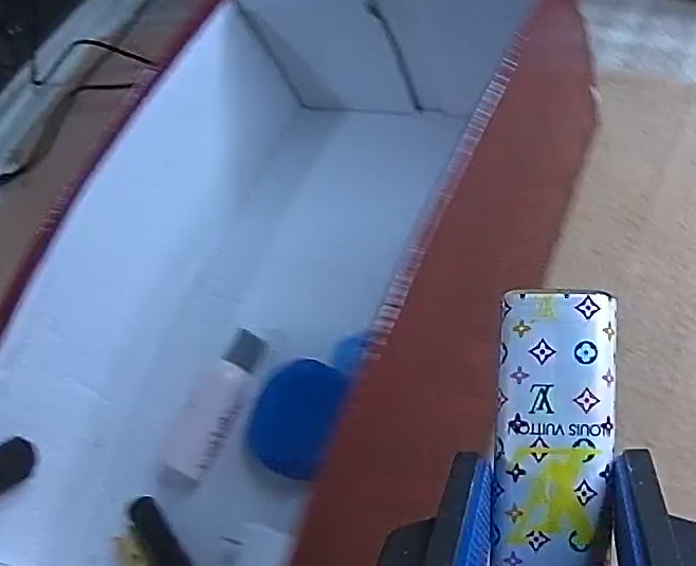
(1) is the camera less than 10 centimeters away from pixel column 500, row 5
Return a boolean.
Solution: false
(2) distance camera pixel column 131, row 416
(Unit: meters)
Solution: 0.327 meters
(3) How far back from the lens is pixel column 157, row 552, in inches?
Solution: 10.5 inches
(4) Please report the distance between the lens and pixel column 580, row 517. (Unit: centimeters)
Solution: 10.2 centimeters
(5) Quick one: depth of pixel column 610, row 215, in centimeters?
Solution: 26.9 centimeters
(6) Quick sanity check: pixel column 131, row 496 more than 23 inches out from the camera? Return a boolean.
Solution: false
